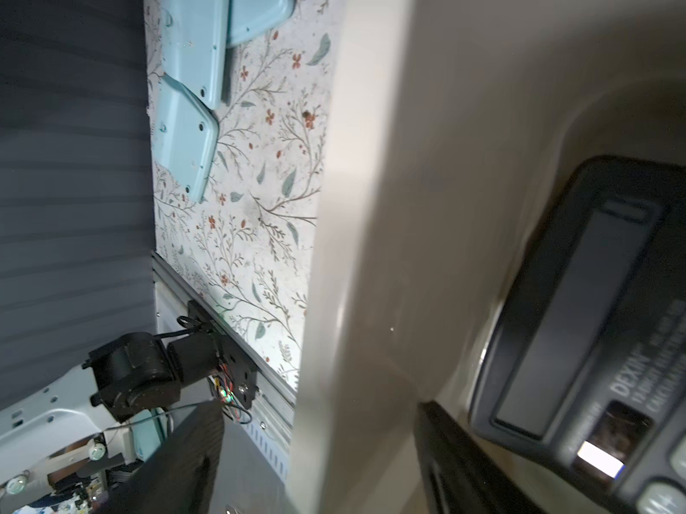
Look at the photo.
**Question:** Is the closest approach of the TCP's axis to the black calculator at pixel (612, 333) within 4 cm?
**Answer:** Nope

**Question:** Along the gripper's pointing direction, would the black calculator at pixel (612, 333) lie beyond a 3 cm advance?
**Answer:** Nope

